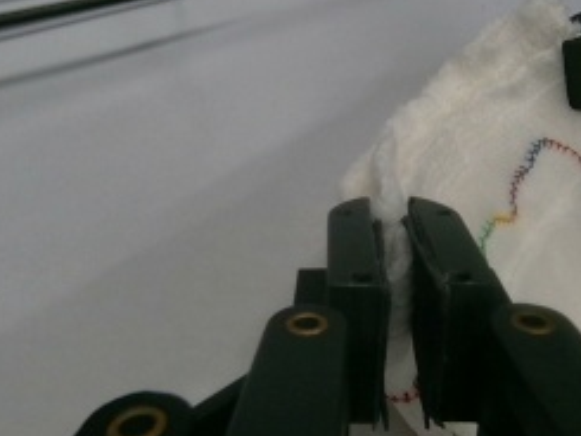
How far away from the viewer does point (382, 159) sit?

Roughly 109 millimeters.

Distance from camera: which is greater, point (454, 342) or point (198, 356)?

Point (198, 356).

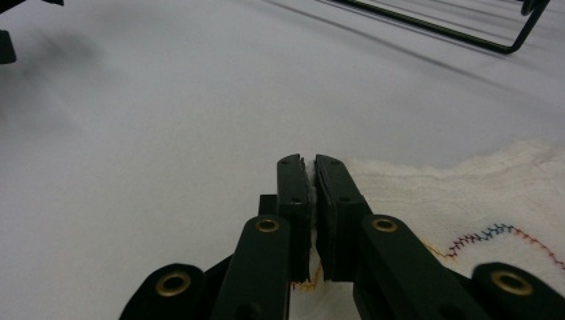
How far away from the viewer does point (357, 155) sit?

Roughly 155 millimeters.

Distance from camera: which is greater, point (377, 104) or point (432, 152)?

Point (377, 104).

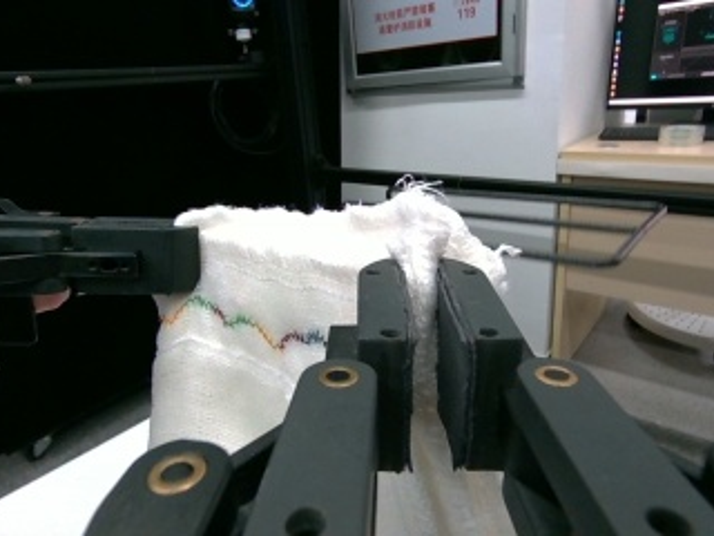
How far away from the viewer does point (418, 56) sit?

Roughly 1469 millimeters.

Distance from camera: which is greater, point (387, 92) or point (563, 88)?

Point (387, 92).

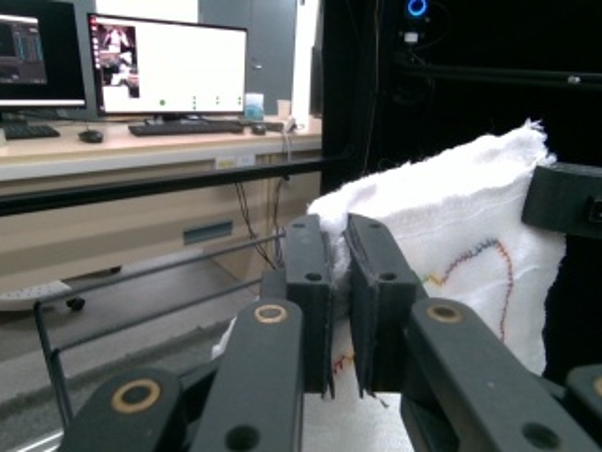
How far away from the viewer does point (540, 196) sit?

Roughly 161 millimeters.

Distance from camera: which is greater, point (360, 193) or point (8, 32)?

Point (8, 32).

